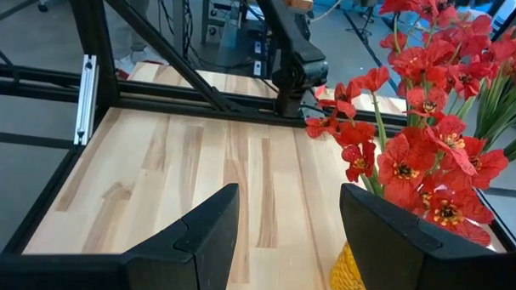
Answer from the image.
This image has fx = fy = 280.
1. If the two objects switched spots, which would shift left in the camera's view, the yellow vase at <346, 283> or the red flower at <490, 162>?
The red flower.
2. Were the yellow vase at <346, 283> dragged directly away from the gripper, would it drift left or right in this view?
Right.
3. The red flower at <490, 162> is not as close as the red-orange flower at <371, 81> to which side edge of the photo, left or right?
Left.
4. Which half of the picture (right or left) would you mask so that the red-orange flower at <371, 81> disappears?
Right.
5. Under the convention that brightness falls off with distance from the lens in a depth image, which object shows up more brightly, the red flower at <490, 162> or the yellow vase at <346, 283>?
The red flower.
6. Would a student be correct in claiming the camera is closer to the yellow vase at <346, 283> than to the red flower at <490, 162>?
No.
